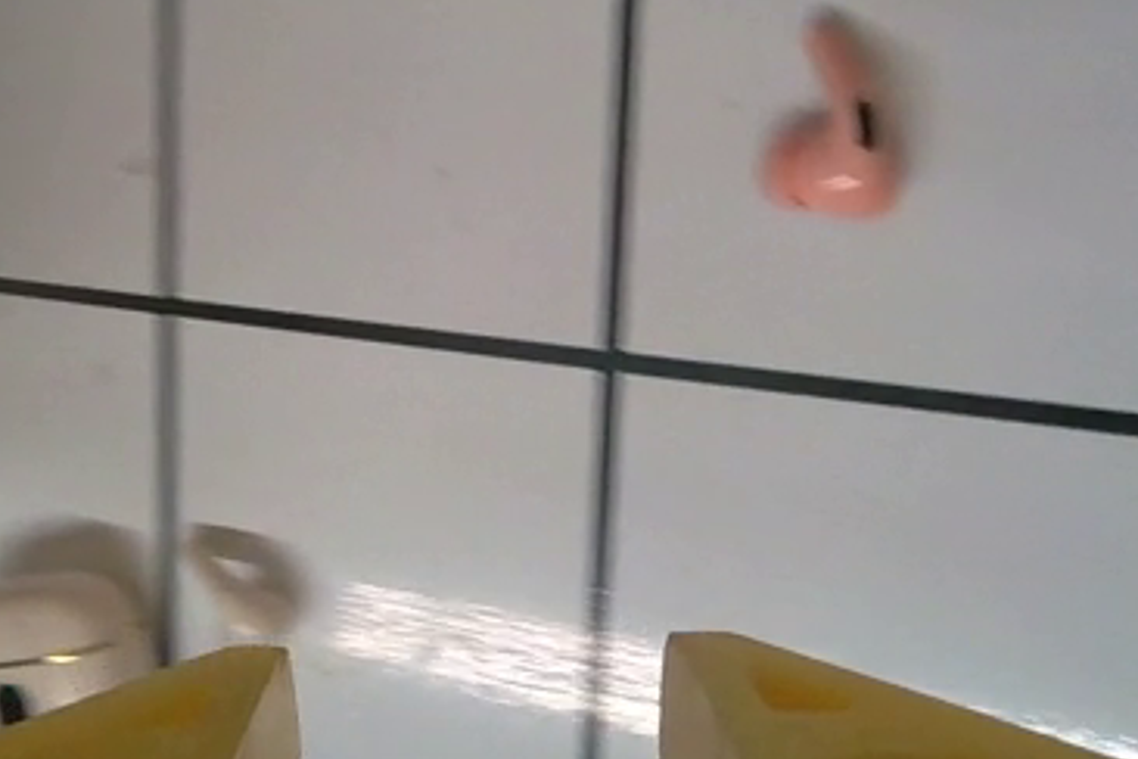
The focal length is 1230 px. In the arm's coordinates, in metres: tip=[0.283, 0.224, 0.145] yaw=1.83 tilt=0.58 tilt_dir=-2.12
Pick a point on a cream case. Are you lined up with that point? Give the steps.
Cream case: pixel (48, 636)
Going straight down, the gripper lands at: (785, 399)
Offset right in the image ≈ -0.153 m
Offset up in the image ≈ -0.057 m
Image right, in the arm's axes = (cos(yaw), sin(yaw)) = (cos(1.83), sin(1.83)) = (-0.256, 0.967)
Image up, in the arm's axes = (-sin(yaw), cos(yaw)) = (-0.967, -0.256)
Move = offset right × image right + offset up × image up = -0.153 × (-0.256, 0.967) + (-0.057) × (-0.967, -0.256) = (0.094, -0.133) m
New position = tip + move = (0.283, 0.224) + (0.094, -0.133) = (0.377, 0.091) m
Length of the move = √(0.094² + (-0.133)²) = 0.163 m
Lined up (within 0.02 m)? 0.163 ≥ 0.02, so no
